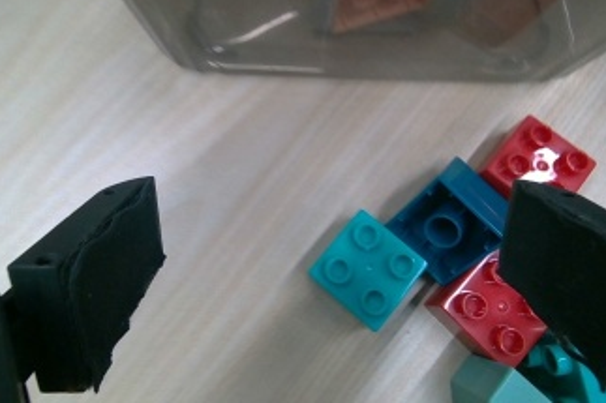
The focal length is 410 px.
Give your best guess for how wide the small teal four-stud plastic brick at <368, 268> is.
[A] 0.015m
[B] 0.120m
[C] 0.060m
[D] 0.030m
D
